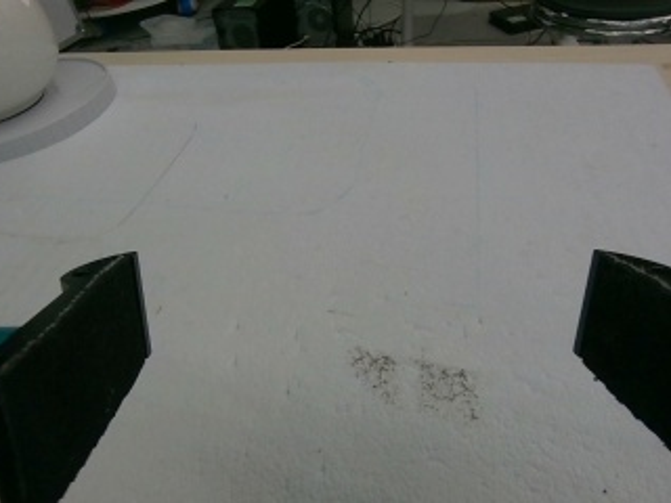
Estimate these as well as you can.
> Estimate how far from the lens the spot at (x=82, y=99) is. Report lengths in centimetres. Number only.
36.6
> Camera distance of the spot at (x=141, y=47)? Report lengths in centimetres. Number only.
230.5
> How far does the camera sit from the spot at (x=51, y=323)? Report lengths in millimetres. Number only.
62
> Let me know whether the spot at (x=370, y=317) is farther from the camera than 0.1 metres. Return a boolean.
true
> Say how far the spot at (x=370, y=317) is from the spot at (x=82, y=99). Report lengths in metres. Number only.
0.318
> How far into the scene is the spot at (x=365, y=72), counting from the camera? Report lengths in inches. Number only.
15.0
